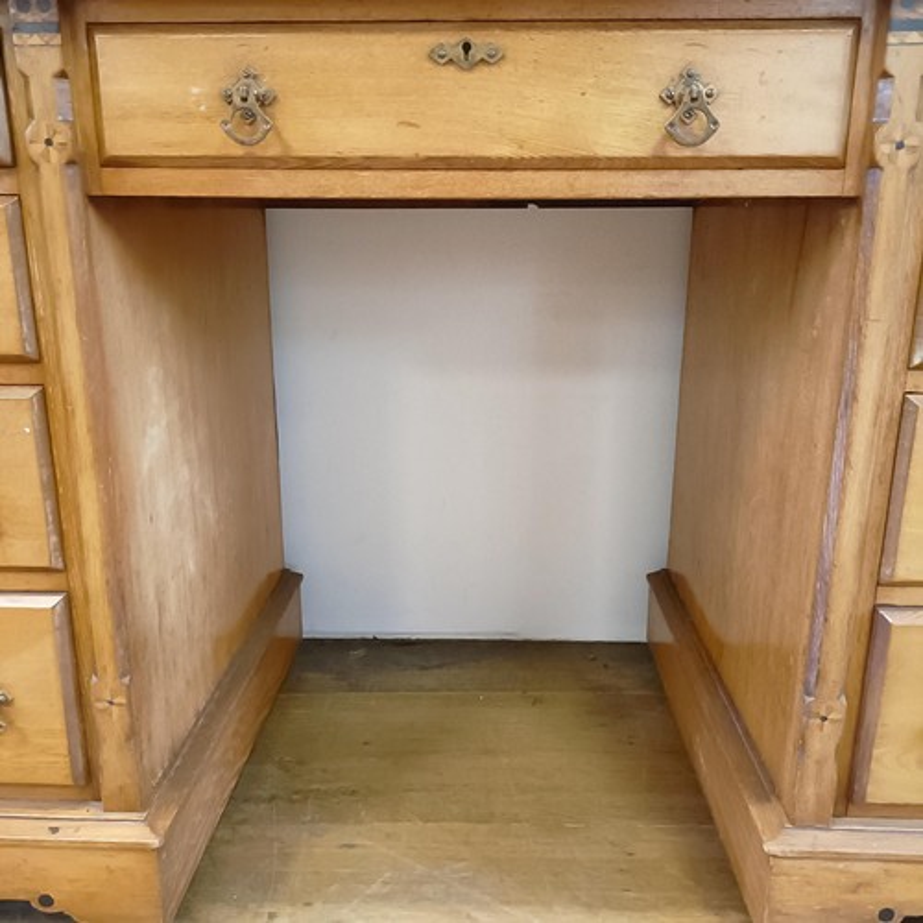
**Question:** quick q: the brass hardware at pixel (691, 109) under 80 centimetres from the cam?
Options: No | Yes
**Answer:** No

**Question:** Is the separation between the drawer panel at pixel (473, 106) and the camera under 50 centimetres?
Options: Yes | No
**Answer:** No

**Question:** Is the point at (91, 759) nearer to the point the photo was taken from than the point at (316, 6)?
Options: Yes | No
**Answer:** No

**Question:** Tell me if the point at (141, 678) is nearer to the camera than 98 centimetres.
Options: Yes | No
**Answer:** No

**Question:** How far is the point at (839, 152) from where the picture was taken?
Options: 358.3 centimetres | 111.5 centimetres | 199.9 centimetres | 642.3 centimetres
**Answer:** 111.5 centimetres

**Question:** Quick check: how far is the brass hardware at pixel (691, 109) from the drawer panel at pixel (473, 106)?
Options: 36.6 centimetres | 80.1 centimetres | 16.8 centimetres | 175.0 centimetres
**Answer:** 16.8 centimetres

